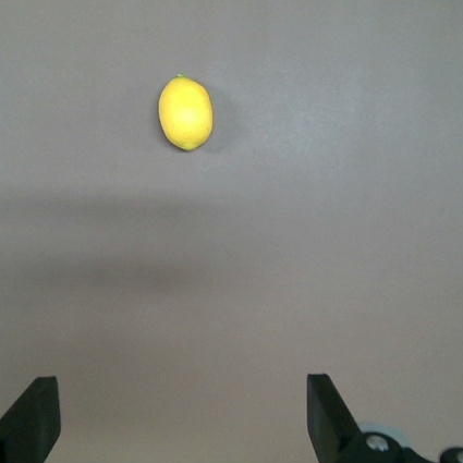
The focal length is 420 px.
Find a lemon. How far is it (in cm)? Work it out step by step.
Position in the image: (185, 117)
Opposite edges: (185, 77), (185, 149)
Apparent size = 149 - 77 = 72 px
True size ~ 8.5 cm
Distance = focal length * true size / apparent size = 420 * 8.5 / 72 = 49.6 cm
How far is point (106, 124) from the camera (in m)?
0.552
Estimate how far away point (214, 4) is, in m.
0.524
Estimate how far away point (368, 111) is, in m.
0.541
